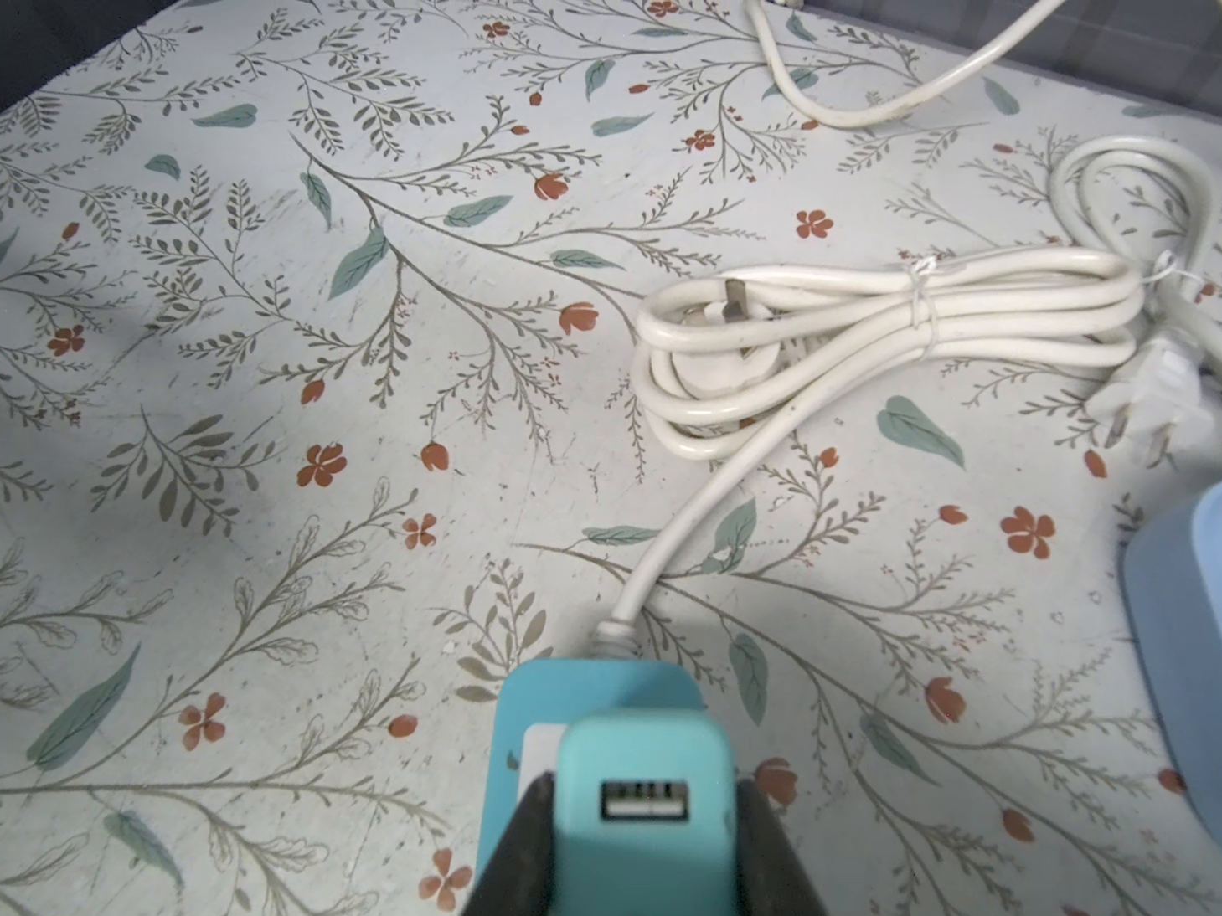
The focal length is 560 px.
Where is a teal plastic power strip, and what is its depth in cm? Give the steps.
Location: (646, 804)
Edges: (554, 856), (734, 856)
Size in the image = 734 - 554 = 180 px
Physical size ≈ 2.4 cm
Distance = focal length × physical size / size in the image = 560 × 2.4 / 180 = 7.5 cm
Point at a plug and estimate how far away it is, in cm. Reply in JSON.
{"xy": [1148, 403], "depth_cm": 18.0}
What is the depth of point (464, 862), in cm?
14.6
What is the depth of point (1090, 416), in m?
0.20
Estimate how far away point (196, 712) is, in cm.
16.3
